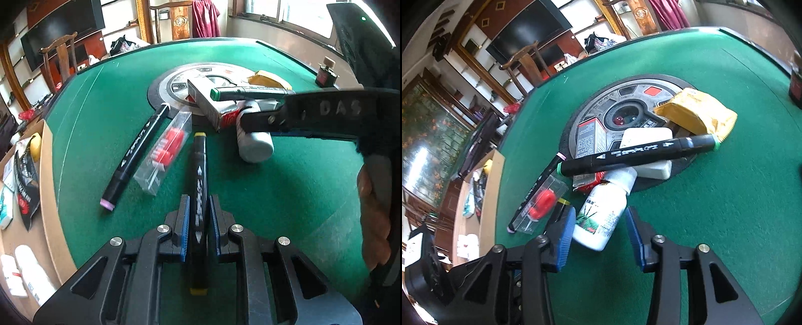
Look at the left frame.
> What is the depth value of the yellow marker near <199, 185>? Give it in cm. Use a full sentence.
The yellow marker near <199, 185> has a depth from the camera of 12.1 cm.
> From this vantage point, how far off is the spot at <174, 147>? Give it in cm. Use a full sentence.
From where the picture was taken, the spot at <174, 147> is about 14.8 cm away.
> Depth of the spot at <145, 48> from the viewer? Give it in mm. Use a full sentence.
Along the camera's viewing axis, the spot at <145, 48> is 436 mm out.
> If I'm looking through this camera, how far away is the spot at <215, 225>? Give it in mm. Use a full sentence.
The distance between the lens and the spot at <215, 225> is 85 mm.
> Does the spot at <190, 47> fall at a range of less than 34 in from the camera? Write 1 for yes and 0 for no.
1
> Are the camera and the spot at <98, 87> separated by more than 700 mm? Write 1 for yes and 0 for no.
0
